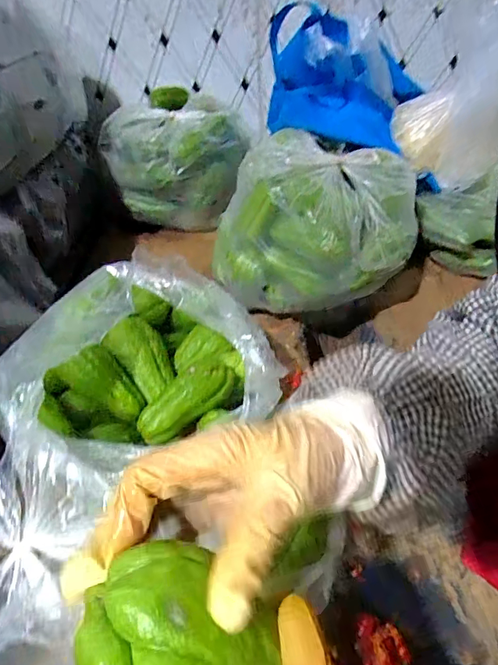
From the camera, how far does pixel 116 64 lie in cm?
92.6

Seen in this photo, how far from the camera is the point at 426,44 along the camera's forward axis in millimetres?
946

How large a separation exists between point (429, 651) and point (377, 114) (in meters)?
0.82

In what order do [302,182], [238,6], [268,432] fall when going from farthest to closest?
[238,6] > [302,182] > [268,432]

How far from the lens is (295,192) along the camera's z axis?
2.004 feet

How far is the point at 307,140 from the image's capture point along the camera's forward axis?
672 millimetres

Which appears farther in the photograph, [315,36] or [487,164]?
[487,164]

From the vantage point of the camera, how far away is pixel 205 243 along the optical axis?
918 millimetres

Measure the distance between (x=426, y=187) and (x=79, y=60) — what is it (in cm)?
74.7

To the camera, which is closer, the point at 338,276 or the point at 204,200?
the point at 338,276

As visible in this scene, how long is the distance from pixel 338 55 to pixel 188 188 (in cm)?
35.9

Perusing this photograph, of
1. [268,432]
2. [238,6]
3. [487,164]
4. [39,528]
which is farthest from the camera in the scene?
[238,6]

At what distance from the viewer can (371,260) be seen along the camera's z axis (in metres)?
0.62

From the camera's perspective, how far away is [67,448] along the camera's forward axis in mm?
394

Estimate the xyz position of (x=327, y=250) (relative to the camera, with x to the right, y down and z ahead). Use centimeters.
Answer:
(11.1, -11.5, 60.1)

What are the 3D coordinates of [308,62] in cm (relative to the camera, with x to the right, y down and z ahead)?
(9.4, -42.7, 67.5)

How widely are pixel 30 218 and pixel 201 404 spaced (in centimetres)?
52.0

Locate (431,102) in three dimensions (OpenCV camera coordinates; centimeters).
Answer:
(31.0, -38.9, 72.5)

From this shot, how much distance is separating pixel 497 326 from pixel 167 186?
0.71 metres

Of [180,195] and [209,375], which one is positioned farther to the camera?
[180,195]

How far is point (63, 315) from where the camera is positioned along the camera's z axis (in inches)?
20.33

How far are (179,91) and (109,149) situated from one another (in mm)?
189

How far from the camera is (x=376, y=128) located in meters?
0.81
